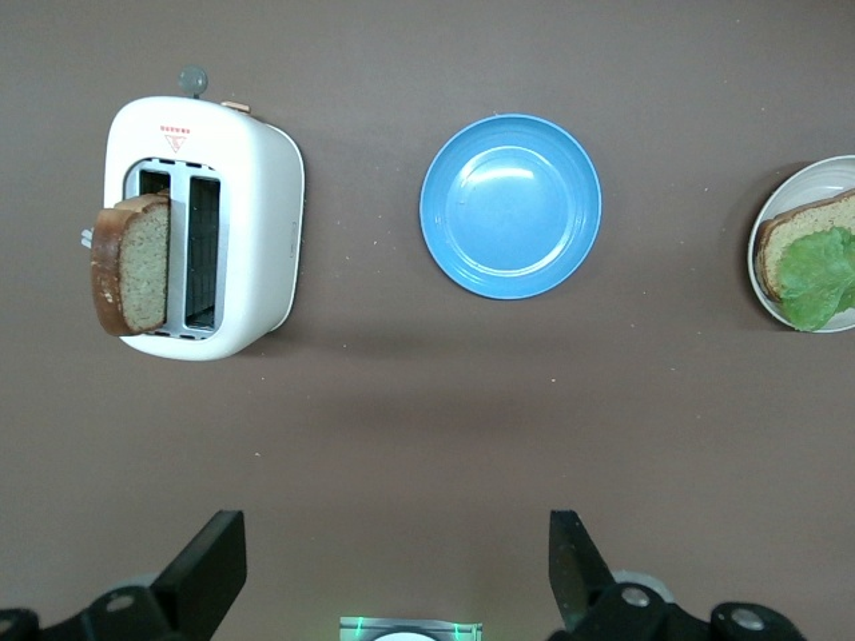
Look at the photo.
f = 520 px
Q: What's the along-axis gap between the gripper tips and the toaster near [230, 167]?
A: 273 millimetres
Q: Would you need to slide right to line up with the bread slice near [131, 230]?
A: no
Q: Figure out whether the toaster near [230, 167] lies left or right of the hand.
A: left
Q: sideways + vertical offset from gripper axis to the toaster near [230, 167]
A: 155 millimetres left, 169 millimetres up
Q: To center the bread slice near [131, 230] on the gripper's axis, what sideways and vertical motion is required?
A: 211 millimetres left, 114 millimetres up
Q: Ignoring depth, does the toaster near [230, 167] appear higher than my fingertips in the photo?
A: yes
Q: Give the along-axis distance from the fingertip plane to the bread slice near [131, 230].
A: 223 millimetres
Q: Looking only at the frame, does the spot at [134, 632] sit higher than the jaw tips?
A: no
